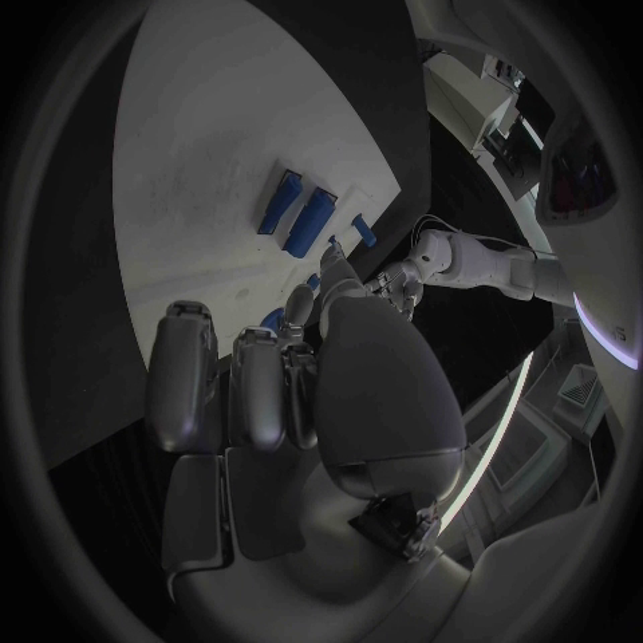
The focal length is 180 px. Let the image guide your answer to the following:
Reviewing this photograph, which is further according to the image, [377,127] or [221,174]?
[377,127]

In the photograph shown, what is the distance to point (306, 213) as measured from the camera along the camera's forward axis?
165 millimetres

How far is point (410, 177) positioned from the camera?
0.955 ft

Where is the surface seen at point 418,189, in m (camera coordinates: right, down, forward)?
(0.254, -0.264, 0.364)

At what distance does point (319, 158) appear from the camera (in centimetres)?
14.8

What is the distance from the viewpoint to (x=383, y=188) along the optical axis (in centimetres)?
26.5

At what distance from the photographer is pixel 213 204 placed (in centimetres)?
11.8

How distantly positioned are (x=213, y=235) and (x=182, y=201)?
4.3 centimetres

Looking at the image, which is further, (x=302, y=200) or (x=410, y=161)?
(x=410, y=161)

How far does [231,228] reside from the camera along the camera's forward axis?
0.487ft

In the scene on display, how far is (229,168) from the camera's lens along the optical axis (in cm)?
10.5

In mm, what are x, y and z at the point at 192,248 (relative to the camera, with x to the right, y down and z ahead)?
(-110, -51, 131)

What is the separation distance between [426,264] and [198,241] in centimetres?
44.0

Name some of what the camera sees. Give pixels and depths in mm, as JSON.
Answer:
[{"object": "blocks", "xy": [312, 223], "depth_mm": 169}]

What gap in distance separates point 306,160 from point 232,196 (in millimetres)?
72

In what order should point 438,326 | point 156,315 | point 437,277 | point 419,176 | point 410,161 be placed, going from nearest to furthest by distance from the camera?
1. point 156,315
2. point 410,161
3. point 419,176
4. point 437,277
5. point 438,326

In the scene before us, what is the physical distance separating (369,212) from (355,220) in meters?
0.05

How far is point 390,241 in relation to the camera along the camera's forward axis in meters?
0.58
